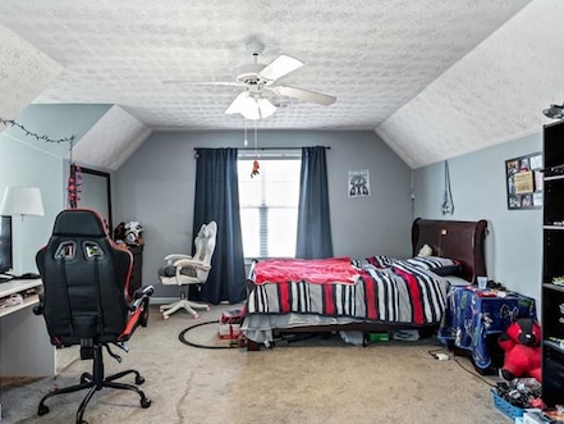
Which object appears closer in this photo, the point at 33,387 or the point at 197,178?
the point at 33,387

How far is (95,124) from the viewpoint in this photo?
454 cm

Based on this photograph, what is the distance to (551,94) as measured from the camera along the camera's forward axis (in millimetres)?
2947

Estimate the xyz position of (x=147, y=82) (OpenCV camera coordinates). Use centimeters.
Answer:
(-129, -123, 386)

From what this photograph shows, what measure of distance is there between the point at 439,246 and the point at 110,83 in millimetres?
4142

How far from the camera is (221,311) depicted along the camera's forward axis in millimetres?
5462

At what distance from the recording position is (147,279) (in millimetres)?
6009

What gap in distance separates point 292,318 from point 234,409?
51.7 inches

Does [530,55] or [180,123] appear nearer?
[530,55]

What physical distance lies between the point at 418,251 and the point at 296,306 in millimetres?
2538

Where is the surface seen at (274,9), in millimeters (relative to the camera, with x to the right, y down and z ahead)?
(-50, -1231, 2495)

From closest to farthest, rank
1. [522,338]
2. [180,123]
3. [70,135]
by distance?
[522,338] → [70,135] → [180,123]

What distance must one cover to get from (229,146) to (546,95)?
416 centimetres

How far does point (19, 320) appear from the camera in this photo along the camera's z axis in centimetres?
321

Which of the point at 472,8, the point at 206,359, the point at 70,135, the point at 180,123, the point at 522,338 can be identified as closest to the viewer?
the point at 472,8

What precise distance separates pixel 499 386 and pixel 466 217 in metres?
2.18

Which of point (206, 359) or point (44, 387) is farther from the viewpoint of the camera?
point (206, 359)

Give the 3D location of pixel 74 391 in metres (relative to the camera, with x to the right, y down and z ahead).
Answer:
(-1.45, 1.25, 2.78)

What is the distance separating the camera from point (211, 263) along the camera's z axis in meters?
5.95

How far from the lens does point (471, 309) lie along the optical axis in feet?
11.5

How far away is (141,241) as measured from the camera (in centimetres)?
584

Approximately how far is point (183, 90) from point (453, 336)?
11.6ft

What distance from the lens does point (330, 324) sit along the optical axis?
155 inches
